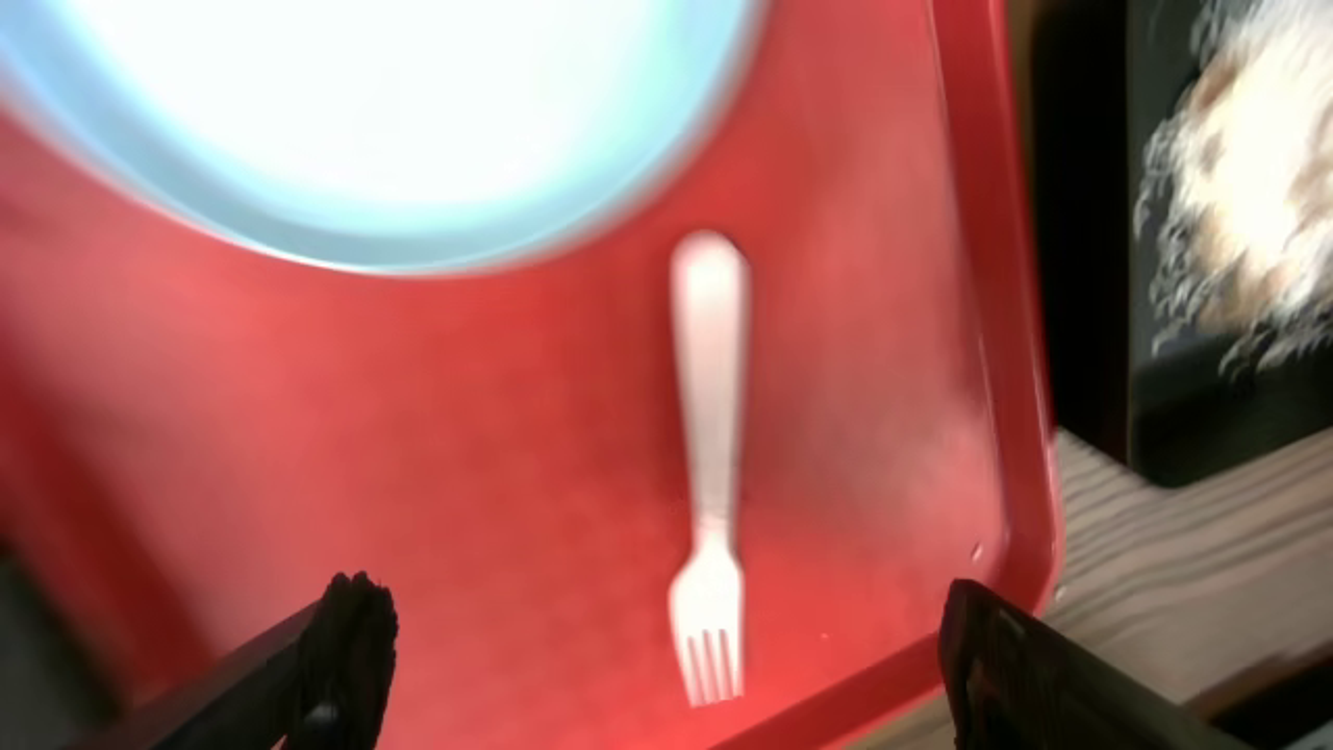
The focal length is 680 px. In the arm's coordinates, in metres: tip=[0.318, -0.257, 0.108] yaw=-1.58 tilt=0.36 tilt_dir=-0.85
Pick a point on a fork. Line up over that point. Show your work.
Fork: pixel (711, 273)
Spot straight below the gripper: (559, 403)
Offset right in the picture ≈ 0.047 m
Offset up in the picture ≈ 0.039 m
Picture right, in the arm's axes = (cos(yaw), sin(yaw)) = (cos(-1.58), sin(-1.58)) = (-0.009, -1.000)
Picture up, in the arm's axes = (-sin(yaw), cos(yaw)) = (1.000, -0.009)
Move = offset right * picture right + offset up * picture up = 0.047 * (-0.009, -1.000) + 0.039 * (1.000, -0.009) = (0.039, -0.047) m
Goal = tip + move = (0.318, -0.257) + (0.039, -0.047) = (0.357, -0.304) m
Distance to move = sqrt(0.039^2 + (-0.047)^2) = 0.061 m
Lined up already (within 0.02 m)? 0.061 >= 0.02, so no
